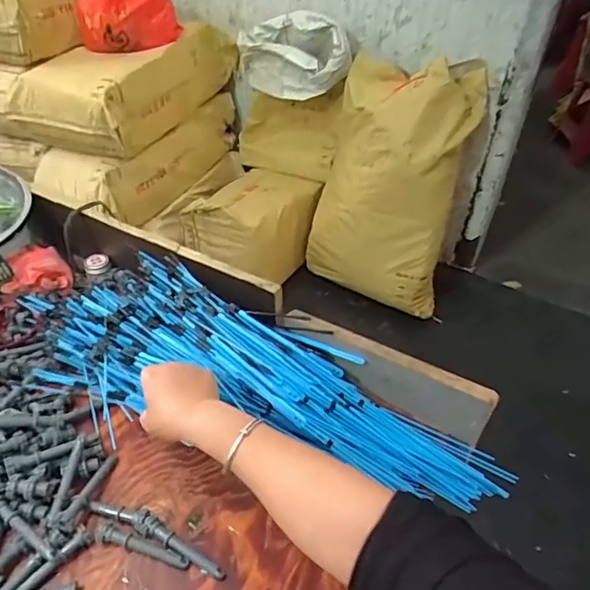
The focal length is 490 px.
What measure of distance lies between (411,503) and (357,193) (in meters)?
1.35

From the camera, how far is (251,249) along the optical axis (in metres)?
1.72

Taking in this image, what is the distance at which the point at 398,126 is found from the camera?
1530 millimetres

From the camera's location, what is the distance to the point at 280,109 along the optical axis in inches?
74.31

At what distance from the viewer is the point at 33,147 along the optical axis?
5.925 feet

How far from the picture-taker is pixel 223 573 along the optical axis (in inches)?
18.84

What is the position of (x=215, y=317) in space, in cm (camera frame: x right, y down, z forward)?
(-10.1, 2.9, 62.1)

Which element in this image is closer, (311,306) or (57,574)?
(57,574)

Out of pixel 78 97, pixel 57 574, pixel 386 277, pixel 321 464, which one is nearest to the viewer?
pixel 321 464

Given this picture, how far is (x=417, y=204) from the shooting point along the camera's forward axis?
1608 mm

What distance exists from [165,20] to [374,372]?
152.8 centimetres

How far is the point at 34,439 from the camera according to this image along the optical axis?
55.3 cm

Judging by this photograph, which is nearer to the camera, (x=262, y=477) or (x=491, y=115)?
(x=262, y=477)

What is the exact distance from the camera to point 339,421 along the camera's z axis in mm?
576

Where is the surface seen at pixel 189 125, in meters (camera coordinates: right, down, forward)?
(-0.410, -0.657, 1.900)

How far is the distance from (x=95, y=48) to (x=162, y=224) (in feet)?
2.03

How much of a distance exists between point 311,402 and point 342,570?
224 millimetres

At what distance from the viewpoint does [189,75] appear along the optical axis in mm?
1789

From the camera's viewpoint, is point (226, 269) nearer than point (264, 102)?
Yes

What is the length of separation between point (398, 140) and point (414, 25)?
381mm

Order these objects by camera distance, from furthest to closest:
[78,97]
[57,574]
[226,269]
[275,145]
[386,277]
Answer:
[275,145] → [386,277] → [78,97] → [226,269] → [57,574]

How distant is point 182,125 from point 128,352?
1.45 metres

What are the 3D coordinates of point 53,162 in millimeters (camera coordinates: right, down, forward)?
(-863, -471, 1751)
